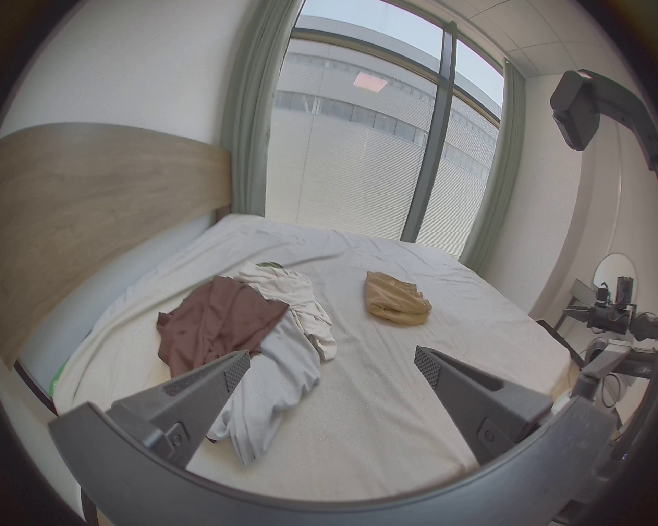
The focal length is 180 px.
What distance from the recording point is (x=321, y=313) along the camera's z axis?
469 millimetres

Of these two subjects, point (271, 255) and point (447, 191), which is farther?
point (447, 191)

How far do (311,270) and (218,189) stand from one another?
2.782 ft

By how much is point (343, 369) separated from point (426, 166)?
5.698 ft

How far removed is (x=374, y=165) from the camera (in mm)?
1398

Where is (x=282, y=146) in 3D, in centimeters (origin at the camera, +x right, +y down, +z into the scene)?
(-36.7, -92.9, 122.4)

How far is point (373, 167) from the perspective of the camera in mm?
1403

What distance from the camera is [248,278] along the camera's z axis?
0.51 metres

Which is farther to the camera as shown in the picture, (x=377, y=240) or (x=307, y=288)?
(x=377, y=240)

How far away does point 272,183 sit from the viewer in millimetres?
1332

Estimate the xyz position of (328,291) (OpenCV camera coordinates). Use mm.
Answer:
(-3, 99, 610)

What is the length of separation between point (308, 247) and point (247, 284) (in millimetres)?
464

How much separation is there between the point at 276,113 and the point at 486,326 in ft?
6.11

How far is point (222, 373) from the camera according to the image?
0.07 metres

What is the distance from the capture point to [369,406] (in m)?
0.28

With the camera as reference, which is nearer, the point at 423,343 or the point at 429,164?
the point at 423,343

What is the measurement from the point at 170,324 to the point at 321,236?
3.238 feet

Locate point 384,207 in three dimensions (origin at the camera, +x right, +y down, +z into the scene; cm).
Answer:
(51.5, -52.5, 156.9)

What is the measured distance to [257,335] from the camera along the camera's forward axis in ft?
1.12

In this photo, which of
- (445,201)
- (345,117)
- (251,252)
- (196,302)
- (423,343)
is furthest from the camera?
(445,201)

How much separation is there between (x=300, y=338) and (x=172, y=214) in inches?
28.95

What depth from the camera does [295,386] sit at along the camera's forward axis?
271 millimetres

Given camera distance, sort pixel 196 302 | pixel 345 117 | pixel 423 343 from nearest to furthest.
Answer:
pixel 196 302 < pixel 423 343 < pixel 345 117
